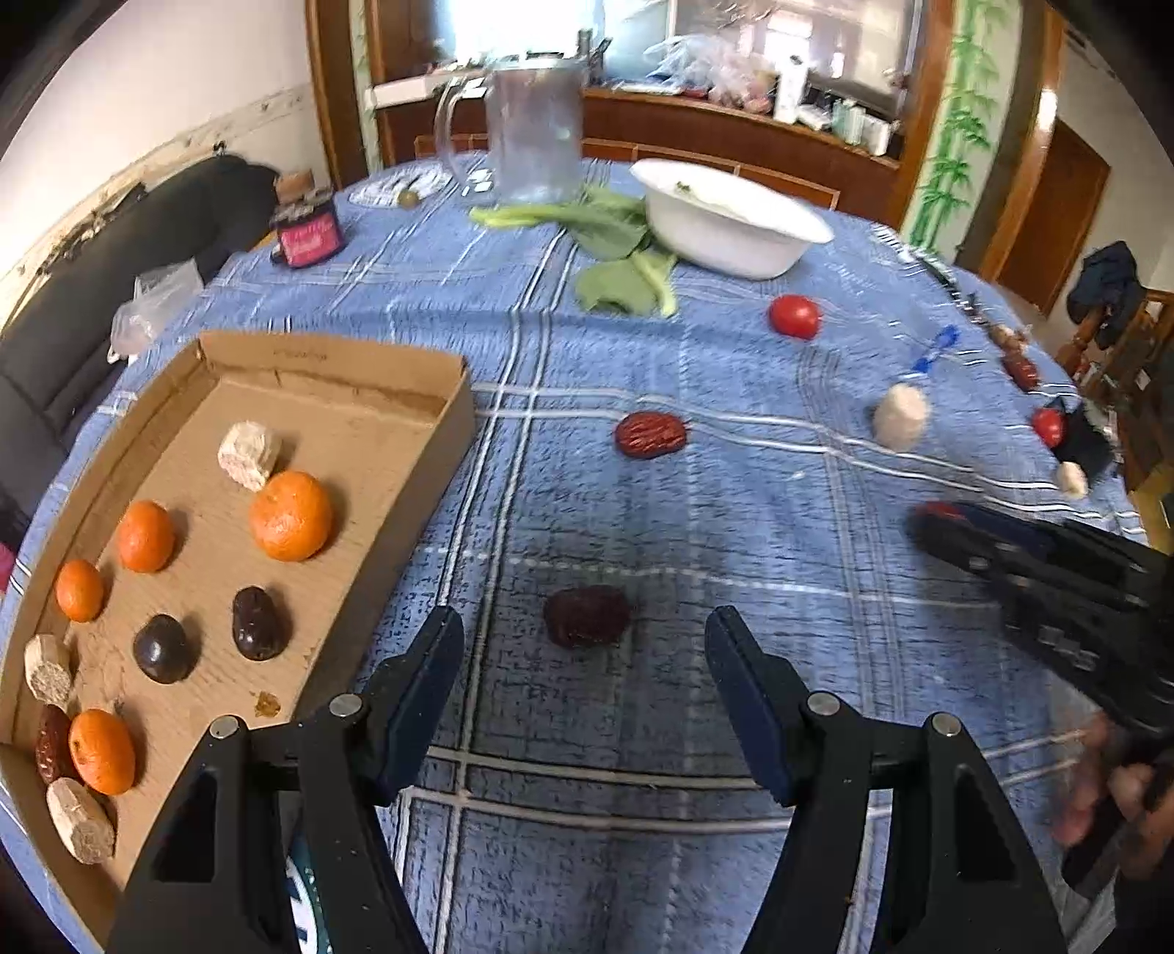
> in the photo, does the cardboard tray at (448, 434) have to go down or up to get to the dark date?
down
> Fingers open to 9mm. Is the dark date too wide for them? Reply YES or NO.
YES
